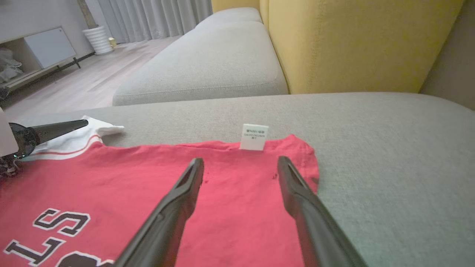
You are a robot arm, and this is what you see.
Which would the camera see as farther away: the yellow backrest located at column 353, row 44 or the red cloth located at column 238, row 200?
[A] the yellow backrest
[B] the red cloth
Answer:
A
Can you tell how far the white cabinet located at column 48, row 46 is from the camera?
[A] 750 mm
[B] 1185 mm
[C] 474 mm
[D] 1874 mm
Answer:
D
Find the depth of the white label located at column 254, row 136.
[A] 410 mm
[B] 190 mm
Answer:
B
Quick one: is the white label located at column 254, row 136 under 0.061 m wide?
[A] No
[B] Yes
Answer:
B
